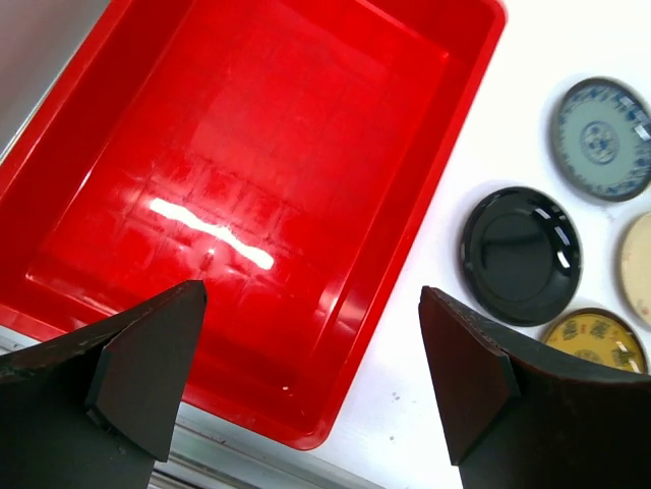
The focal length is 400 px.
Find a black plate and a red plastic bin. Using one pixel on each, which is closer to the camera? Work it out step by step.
Black plate: pixel (521, 249), depth ≈ 43.7 cm
Red plastic bin: pixel (249, 147), depth ≈ 38.0 cm
Compare the depths: 38.0 < 43.7
Closer: red plastic bin
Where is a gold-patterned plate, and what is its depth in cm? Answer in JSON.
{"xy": [593, 335], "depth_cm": 45.0}
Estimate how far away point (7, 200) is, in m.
0.27
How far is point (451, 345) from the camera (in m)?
0.11
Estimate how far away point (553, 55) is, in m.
0.48
